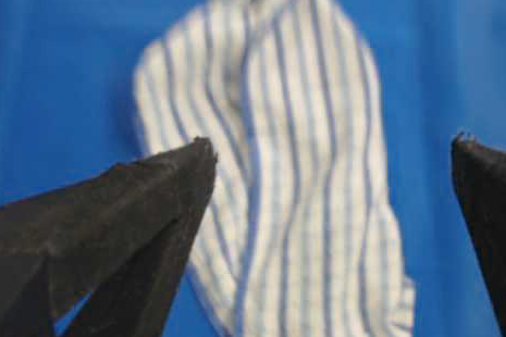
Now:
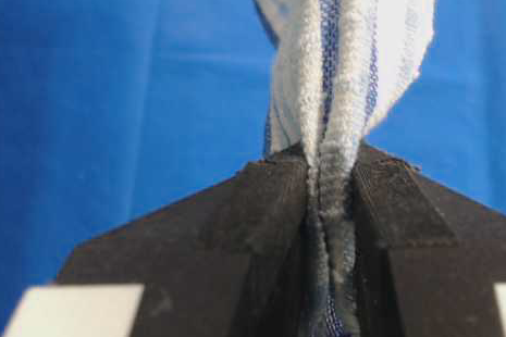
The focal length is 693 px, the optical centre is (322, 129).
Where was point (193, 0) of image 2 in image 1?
out of view
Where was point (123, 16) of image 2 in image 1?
out of view
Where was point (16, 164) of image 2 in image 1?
out of view
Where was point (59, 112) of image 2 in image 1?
out of view
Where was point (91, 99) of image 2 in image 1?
out of view
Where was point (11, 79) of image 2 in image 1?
out of view
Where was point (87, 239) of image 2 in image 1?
on the gripper
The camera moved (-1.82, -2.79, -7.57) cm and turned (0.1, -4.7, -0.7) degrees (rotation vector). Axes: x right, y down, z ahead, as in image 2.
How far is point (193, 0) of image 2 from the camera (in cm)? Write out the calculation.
Same point in image 1: out of view, so can't triangulate
Estimated depth ≈ 62.0 cm
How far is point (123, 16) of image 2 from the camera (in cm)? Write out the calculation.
Same point in image 1: out of view, so can't triangulate
Estimated depth ≈ 61.5 cm
